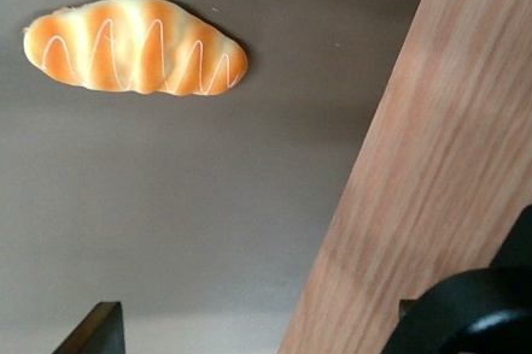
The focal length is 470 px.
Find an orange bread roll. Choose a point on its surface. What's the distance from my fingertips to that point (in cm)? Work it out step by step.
Where the fingertips would meet: at (258, 285), depth ~ 16.3 cm
Orange bread roll: at (122, 43), depth ~ 27.5 cm
Ahead = object depth - fingertip depth = 27.5 - 16.3 = 11.2 cm
Right of the fingertips ~ -8.9 cm
Down from the fingertips ~ -10.7 cm
Total distance = sqrt(ahead**2 + right**2 + down**2) = sqrt(11.2**2 + (-8.9)**2 + (-10.7)**2) = 17.9 cm
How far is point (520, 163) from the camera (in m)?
0.132
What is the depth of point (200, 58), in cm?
29.9
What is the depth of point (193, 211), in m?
0.393
